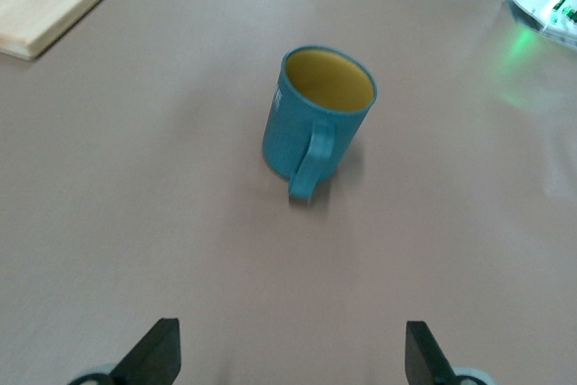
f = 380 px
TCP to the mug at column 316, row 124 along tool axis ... 0.132m.
